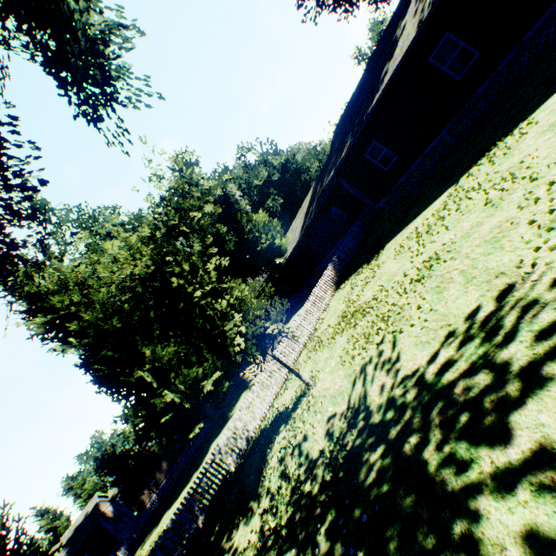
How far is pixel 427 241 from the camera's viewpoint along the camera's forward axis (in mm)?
9000

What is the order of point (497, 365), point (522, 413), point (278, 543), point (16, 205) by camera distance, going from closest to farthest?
point (522, 413)
point (497, 365)
point (278, 543)
point (16, 205)

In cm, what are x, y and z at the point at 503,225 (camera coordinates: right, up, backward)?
(465, 108, -573)

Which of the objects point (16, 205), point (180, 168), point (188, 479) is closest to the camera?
point (16, 205)

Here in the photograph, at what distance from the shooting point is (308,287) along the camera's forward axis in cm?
3534

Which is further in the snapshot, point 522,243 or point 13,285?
point 13,285

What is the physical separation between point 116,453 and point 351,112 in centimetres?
3756

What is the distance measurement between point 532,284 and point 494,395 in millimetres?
1835

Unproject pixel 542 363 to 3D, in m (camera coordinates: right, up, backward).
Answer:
(3.09, -1.00, -3.25)

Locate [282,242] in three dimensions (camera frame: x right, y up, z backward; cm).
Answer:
(58, 425, -3359)

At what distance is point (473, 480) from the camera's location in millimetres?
3133

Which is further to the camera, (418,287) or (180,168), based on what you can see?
(180,168)

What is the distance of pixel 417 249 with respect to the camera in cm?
938

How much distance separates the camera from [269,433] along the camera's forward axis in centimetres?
1113

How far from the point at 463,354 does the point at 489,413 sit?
49.4 inches

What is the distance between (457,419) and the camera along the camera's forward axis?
12.7 feet

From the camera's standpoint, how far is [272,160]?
42.8 metres

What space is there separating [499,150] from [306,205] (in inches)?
893

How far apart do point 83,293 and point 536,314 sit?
32.0 metres

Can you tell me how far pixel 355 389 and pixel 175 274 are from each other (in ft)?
23.6

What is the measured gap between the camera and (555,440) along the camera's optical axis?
8.77ft

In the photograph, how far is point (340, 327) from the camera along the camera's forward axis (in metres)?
11.6

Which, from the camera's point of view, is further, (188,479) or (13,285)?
(188,479)
